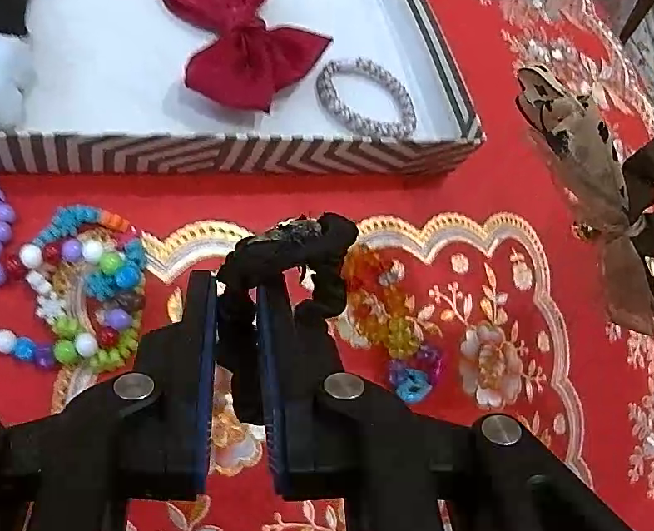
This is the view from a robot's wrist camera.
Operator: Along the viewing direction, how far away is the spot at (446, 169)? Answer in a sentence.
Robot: It's 11.5 inches away.
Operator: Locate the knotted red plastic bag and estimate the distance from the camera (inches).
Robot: The camera can't see the knotted red plastic bag from here.
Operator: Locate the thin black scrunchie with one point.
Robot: (293, 243)
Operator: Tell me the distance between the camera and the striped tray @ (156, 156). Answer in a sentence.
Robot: It's 8.2 inches away.
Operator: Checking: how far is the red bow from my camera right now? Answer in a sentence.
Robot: The depth is 9.7 inches.
